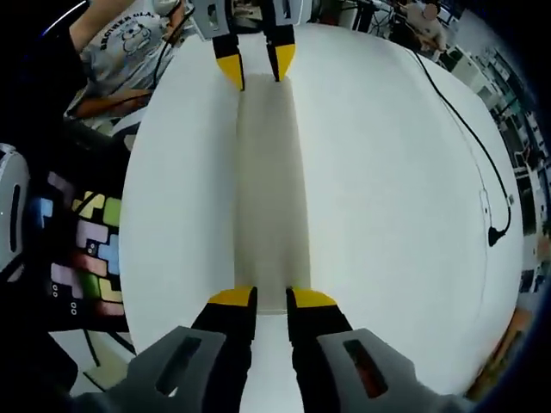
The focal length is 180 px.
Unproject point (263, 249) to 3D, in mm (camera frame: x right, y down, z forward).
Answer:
(-7, 30, 125)

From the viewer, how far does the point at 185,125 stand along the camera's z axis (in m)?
0.188

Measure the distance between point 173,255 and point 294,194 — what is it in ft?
0.420

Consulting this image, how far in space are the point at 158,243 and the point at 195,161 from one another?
9.4 cm

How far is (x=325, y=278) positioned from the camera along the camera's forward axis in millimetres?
148

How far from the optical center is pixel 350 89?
198 mm

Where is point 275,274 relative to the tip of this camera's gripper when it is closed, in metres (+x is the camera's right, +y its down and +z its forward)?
(-0.010, -0.008, -0.007)

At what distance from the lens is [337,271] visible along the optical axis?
149 mm

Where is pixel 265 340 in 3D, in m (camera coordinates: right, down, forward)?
(-0.007, 0.124, 0.135)

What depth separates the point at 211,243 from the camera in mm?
157

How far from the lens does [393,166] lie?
0.562 feet

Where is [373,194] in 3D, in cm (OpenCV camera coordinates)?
(10.1, -1.3, 16.5)

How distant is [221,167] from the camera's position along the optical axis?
173 mm

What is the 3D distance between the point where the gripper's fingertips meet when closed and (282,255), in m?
0.022

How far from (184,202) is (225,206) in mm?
44

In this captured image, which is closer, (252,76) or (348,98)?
(252,76)

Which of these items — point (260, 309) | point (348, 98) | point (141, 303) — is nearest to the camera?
point (260, 309)

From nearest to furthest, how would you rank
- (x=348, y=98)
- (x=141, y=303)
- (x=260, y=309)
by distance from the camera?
(x=260, y=309) < (x=141, y=303) < (x=348, y=98)

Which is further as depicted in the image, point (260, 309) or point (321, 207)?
point (321, 207)

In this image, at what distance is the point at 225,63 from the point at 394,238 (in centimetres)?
24.0

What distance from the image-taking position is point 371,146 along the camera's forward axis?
177mm

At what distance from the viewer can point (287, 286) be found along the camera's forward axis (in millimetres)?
118

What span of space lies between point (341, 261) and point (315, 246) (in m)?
0.028

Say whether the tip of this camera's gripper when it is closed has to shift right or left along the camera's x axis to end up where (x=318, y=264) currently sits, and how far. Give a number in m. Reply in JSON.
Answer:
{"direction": "right", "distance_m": 0.028}

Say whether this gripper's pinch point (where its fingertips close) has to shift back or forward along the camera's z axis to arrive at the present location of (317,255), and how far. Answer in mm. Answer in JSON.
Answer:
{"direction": "forward", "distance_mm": 25}

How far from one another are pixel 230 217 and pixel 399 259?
17.6 centimetres
